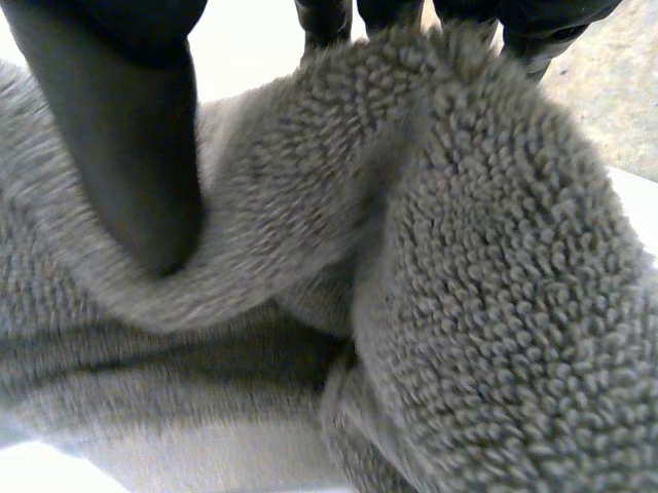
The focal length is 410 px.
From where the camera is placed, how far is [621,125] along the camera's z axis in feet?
1.774

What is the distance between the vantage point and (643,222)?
0.380 metres

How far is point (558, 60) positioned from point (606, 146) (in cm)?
14.5

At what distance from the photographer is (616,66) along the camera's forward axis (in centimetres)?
53.3

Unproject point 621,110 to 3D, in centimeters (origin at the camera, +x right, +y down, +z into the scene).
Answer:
(39.7, -17.8, 53.8)

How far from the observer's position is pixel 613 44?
0.532m

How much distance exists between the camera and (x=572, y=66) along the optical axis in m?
0.576

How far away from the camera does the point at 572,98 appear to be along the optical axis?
58.3 centimetres

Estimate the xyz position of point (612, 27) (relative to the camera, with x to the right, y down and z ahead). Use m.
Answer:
(0.378, -0.285, 0.529)

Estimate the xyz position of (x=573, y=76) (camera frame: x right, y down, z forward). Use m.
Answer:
(0.357, -0.240, 0.577)

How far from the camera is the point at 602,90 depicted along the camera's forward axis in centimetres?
55.0

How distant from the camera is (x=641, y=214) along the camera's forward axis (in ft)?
1.320

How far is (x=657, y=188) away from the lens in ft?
1.650
